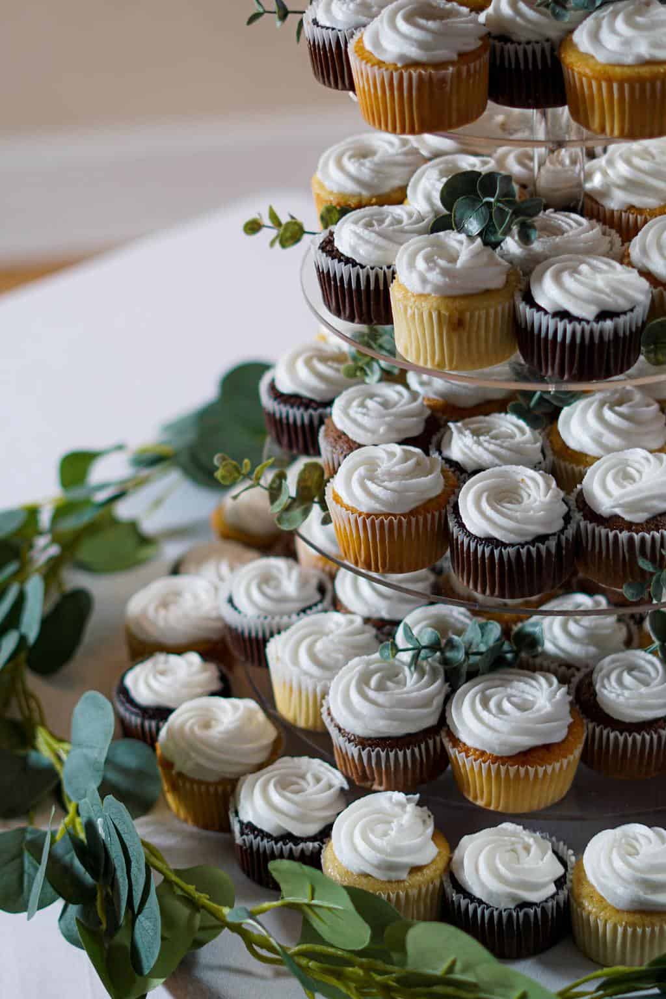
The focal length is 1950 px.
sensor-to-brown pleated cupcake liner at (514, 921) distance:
989 mm
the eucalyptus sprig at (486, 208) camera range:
982 mm
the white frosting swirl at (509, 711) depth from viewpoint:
1025 mm
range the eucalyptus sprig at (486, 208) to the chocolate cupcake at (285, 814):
339 mm
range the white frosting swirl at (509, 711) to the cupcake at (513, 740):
17 mm
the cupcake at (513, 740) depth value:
1014 mm
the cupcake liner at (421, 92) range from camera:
965 mm
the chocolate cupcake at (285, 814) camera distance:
1048 mm
